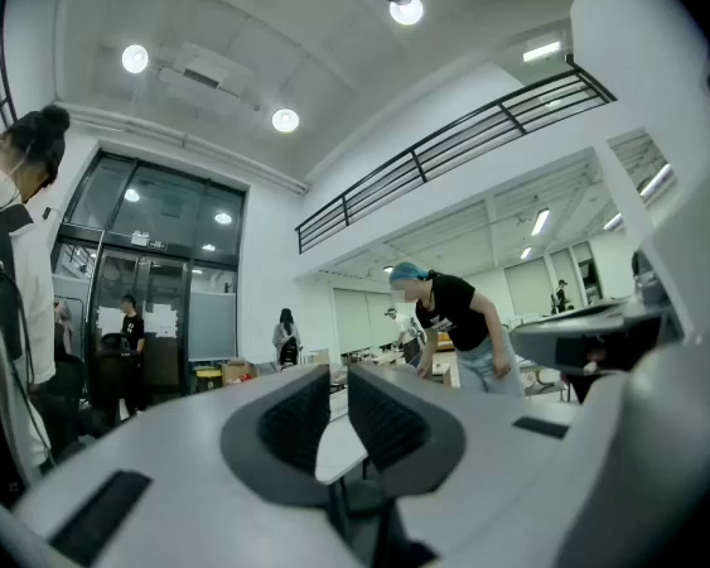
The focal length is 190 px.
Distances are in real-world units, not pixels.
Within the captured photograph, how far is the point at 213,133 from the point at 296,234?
2.939 meters

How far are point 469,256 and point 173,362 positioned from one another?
657.2cm

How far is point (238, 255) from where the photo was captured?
333.4cm

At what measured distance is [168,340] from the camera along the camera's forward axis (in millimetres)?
2158

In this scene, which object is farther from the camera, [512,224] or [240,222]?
[240,222]

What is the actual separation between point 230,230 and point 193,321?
1944mm

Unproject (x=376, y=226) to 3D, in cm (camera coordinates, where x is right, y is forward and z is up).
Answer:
(31.6, 267.0, 82.8)

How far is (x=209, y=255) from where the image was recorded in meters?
2.893

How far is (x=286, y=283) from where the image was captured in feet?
12.390

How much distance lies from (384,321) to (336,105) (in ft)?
19.758

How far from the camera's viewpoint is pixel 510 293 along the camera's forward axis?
543.8 cm

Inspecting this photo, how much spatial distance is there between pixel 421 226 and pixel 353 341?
341.7 centimetres

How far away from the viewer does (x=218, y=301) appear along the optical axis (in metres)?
2.941

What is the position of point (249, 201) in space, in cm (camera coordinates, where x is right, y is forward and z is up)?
(-223.6, 345.6, 174.9)

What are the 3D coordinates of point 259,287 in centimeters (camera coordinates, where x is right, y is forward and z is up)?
(-180.1, 332.4, -7.5)

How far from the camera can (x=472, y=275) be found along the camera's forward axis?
6217 mm

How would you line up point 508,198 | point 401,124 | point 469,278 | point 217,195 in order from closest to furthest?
1. point 508,198
2. point 401,124
3. point 217,195
4. point 469,278

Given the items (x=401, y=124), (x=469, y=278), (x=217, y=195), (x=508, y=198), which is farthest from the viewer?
(x=469, y=278)

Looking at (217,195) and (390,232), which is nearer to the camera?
(390,232)

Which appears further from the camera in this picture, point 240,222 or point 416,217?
point 240,222

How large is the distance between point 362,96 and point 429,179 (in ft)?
8.325

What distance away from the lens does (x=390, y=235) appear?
2.608 metres

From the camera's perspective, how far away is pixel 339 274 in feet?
16.074
